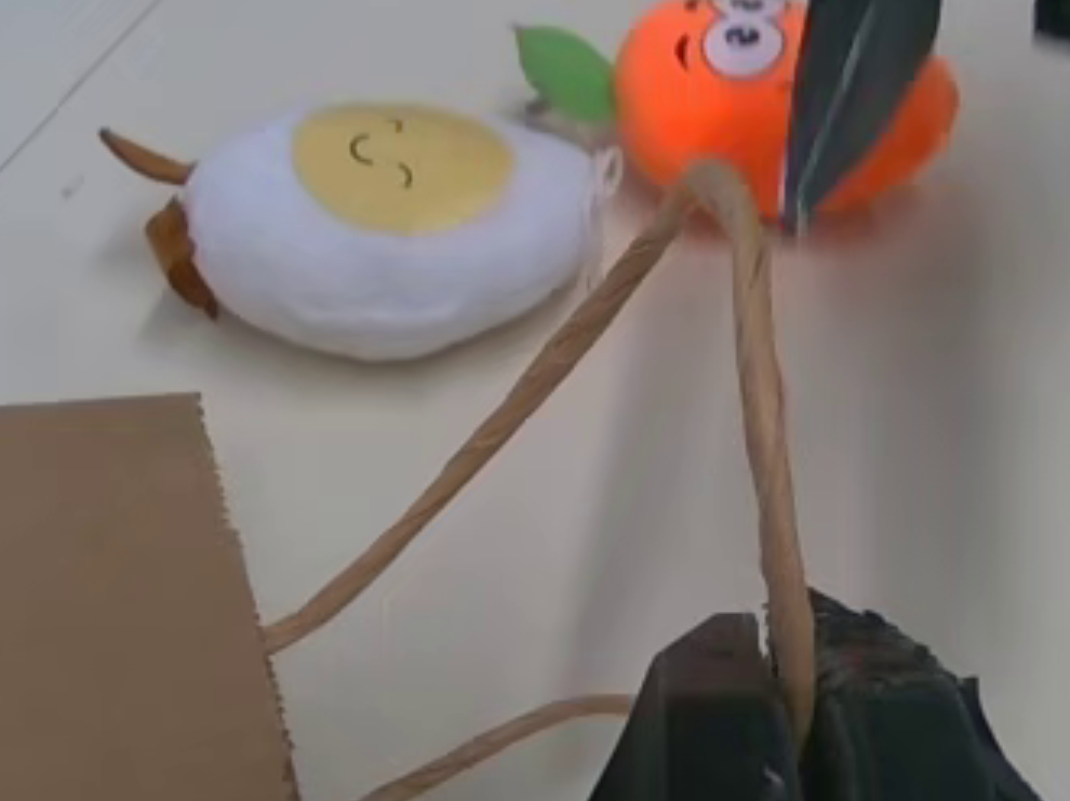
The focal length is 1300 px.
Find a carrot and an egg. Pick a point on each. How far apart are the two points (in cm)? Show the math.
Carrot: pixel (763, 95), depth ≈ 31.5 cm
Egg: pixel (380, 218), depth ≈ 27.1 cm
Gap across the image ≈ 9.3 cm
Depth gap = 31.5 - 27.1 = 4.4 cm
Straight-line distance = √(gap across the image² + depth gap²) = √(9.3² + 4.4²) = 10.3 cm
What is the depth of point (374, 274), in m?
0.27
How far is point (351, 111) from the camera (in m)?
0.29
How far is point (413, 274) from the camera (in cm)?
27.1
